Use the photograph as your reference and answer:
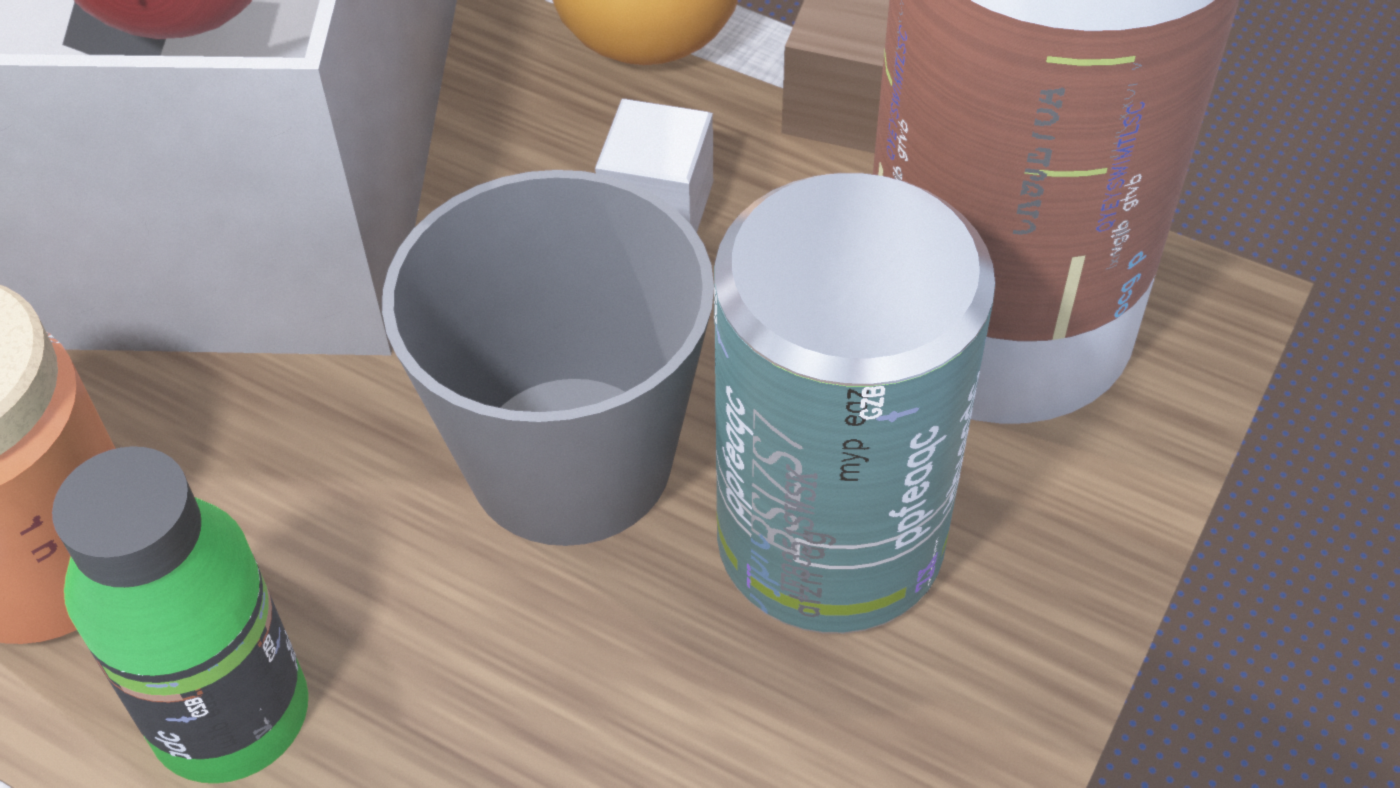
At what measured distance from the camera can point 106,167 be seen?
473 millimetres

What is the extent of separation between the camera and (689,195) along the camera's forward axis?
53.9cm

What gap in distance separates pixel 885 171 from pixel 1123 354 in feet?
0.331

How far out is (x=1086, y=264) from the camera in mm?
460

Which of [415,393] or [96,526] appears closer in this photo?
[96,526]

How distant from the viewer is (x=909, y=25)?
0.427m

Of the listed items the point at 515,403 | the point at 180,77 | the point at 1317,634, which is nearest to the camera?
the point at 180,77

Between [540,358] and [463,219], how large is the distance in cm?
6.2

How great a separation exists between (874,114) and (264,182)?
21.0 centimetres

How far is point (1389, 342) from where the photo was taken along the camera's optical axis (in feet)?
5.426

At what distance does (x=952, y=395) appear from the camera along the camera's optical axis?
15.60 inches

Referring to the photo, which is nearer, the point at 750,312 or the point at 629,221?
the point at 750,312

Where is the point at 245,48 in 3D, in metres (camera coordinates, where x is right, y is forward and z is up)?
(-0.168, 0.621, 0.127)

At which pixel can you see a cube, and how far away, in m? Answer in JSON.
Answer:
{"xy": [835, 72], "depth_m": 0.565}

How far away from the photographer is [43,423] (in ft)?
1.388

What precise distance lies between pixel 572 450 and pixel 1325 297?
1.421m

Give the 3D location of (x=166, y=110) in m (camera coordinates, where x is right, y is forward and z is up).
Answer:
(-0.144, 0.454, 0.076)

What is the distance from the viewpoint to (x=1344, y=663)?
1442 millimetres

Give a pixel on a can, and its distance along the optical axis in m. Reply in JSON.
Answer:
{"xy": [844, 395], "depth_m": 0.382}
